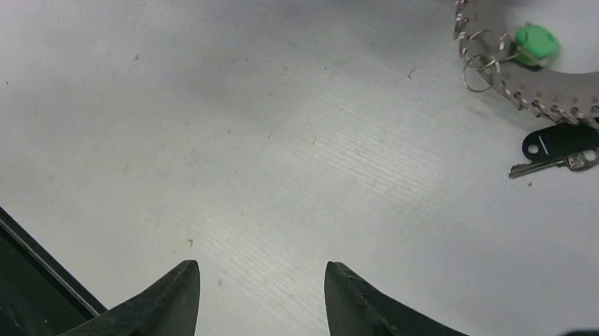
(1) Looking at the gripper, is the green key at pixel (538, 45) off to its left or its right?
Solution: Right.
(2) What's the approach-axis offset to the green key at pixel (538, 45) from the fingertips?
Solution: 0.178 meters.
